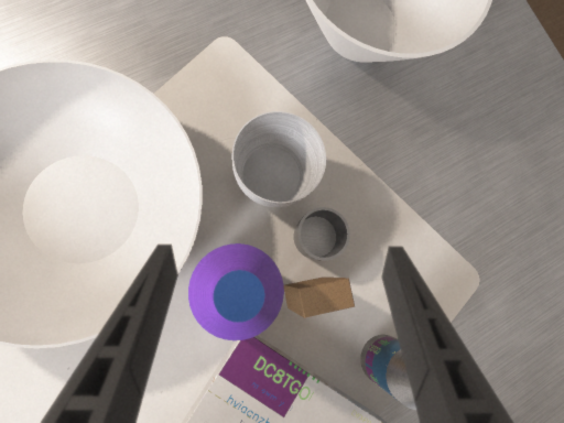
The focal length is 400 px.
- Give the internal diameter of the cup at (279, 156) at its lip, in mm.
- 85 millimetres
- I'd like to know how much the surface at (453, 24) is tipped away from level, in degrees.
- 63°
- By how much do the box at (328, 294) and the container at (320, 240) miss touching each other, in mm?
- 17 millimetres
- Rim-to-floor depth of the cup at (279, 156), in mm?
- 70 millimetres
